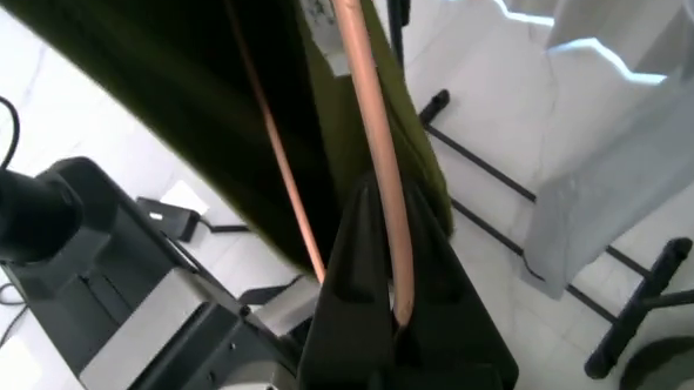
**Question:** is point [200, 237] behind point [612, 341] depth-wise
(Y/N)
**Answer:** Y

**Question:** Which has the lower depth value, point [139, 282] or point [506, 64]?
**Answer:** point [139, 282]

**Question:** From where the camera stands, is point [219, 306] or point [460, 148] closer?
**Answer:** point [219, 306]

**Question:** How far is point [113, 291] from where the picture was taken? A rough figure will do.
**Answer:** 15 inches

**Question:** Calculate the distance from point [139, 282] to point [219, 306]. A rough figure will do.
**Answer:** 4 inches

